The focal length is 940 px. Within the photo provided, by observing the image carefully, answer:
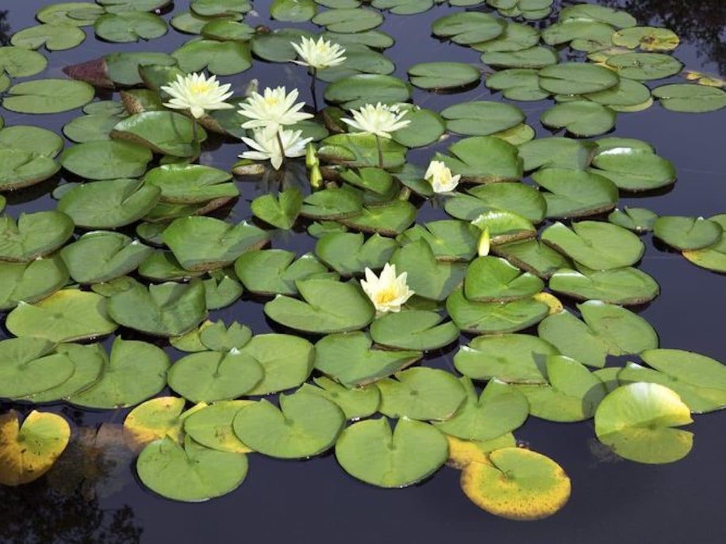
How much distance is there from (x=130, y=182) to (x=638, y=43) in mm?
2770

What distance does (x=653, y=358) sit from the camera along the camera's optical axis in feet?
9.55

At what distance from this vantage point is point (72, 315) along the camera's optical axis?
307 cm

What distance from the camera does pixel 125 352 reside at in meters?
2.94

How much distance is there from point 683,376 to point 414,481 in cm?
93

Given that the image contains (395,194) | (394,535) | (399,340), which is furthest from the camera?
(395,194)

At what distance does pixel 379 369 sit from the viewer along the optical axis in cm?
285

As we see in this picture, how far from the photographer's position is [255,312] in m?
3.16

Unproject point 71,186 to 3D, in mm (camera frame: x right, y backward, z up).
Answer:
(-1169, -3752, 343)

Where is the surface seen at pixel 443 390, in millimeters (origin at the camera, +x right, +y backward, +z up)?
(239, -2797, -353)

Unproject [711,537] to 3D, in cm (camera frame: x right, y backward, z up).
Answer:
(89, -240, -68)

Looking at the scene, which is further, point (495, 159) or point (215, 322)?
point (495, 159)

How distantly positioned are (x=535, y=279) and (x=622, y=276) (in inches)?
13.1

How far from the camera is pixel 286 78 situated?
454cm

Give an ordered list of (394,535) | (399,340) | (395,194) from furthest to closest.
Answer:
(395,194)
(399,340)
(394,535)

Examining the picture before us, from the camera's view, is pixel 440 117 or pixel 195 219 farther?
pixel 440 117

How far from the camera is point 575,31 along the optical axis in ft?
16.3

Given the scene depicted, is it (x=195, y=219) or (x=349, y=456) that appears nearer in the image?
(x=349, y=456)

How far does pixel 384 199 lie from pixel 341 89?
0.93m

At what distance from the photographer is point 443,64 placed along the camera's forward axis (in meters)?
4.61

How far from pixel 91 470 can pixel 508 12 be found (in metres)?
3.63

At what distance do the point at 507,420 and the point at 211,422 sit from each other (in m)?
0.85

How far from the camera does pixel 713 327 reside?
3.09 metres
